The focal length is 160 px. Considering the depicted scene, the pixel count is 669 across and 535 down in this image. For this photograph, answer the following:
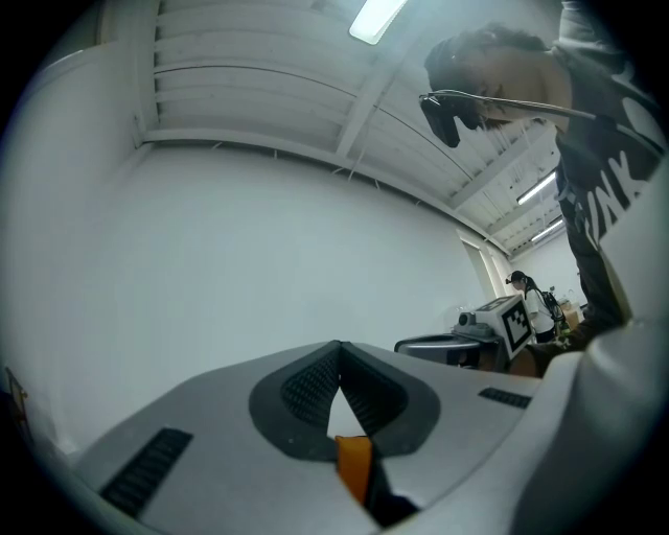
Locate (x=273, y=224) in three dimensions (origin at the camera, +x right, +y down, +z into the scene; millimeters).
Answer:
(-388, -266, 932)

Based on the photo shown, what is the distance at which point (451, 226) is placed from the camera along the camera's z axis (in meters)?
2.160

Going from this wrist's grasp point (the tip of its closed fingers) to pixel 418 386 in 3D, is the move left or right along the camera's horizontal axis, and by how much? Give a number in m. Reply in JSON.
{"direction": "right", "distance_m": 0.028}

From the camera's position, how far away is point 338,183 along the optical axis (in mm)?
1392

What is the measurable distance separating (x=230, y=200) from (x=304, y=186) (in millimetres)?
580

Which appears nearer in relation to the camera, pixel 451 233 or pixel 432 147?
pixel 432 147

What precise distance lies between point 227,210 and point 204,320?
0.658 metres

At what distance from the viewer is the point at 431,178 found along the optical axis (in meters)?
1.692

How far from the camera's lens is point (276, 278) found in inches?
31.28

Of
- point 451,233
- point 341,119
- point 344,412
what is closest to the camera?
point 344,412

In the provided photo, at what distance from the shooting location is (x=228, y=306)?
64.4 centimetres

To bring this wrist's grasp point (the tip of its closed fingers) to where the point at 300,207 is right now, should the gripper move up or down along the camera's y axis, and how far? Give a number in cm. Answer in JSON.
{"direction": "up", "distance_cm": 47.7}

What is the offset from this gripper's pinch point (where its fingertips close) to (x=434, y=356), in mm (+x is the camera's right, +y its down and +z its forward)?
(103, 49, 37)

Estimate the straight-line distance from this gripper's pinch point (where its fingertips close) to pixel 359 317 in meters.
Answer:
0.810

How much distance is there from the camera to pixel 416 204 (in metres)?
1.904

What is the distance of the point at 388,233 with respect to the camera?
1333mm

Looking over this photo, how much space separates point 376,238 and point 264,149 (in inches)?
52.11

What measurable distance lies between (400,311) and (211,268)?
45.64 inches

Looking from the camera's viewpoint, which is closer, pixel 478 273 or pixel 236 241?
pixel 236 241

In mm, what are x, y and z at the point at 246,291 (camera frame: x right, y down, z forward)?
(-437, 120, 709)

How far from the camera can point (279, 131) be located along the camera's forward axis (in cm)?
111.1

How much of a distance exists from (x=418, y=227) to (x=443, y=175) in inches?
34.79

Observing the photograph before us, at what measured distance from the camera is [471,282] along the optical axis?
1.678 meters

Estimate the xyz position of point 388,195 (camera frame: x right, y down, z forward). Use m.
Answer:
(0.607, -0.814, 1.675)

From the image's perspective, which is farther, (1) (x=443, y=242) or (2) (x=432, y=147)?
(1) (x=443, y=242)

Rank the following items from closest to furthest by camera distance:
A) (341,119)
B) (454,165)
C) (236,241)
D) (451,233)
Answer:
1. (236,241)
2. (341,119)
3. (454,165)
4. (451,233)

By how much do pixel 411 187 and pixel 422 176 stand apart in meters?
0.307
